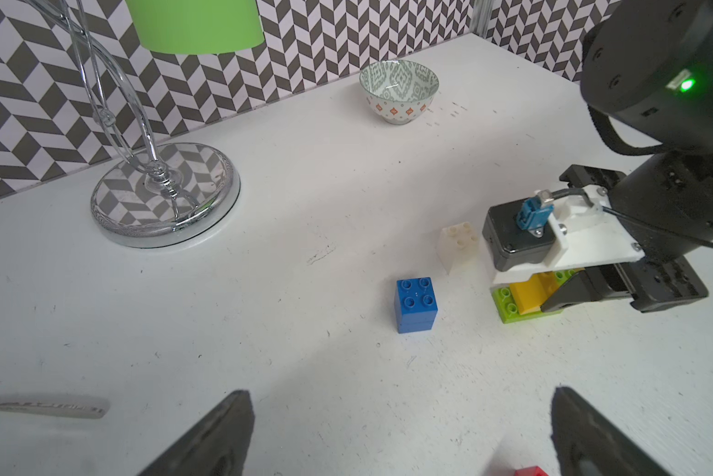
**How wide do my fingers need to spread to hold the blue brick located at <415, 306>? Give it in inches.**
1.4in, roughly.

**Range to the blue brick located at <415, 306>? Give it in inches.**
Estimated at 10.2in.

